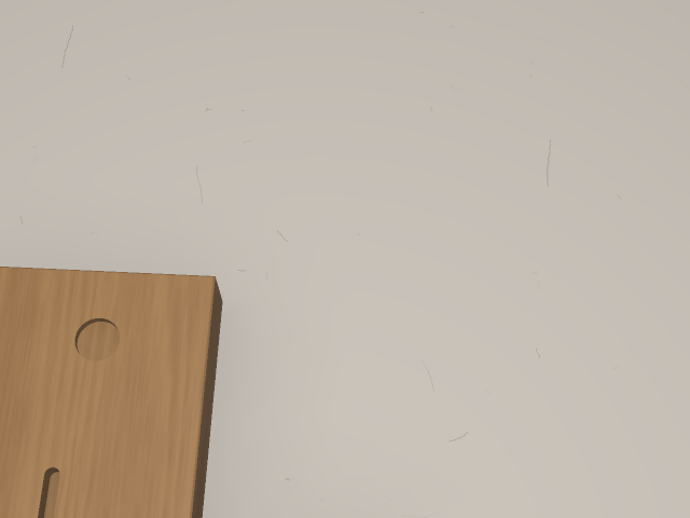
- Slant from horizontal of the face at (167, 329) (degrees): 0
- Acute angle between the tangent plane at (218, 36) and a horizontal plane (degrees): 0
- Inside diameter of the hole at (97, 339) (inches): 0.5
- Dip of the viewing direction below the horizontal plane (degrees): 68
